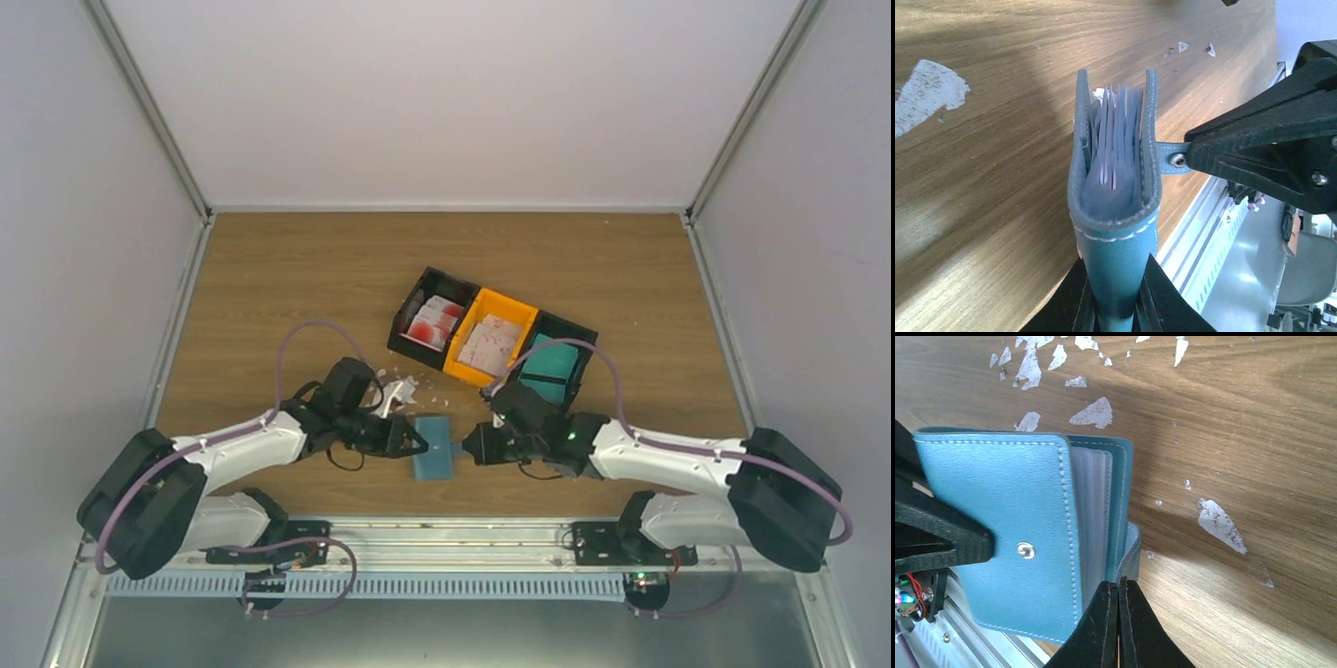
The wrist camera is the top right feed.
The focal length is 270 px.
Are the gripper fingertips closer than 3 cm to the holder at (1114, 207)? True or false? False
